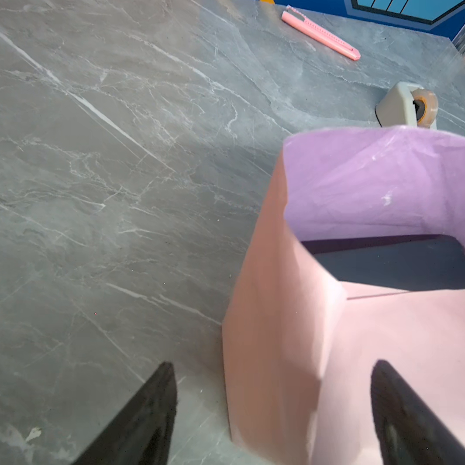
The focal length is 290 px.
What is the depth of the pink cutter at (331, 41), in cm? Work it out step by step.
Actual size: about 13.9 cm
Edges: (284, 11), (358, 59)
Apparent size = sqrt((358 - 284)^2 + (59 - 11)^2) = 88 px
Distance = focal length * actual size / apparent size = 290 * 13.9 / 88 = 45.8 cm
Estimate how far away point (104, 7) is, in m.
0.37
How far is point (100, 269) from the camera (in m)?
0.23
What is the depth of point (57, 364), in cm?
20.0
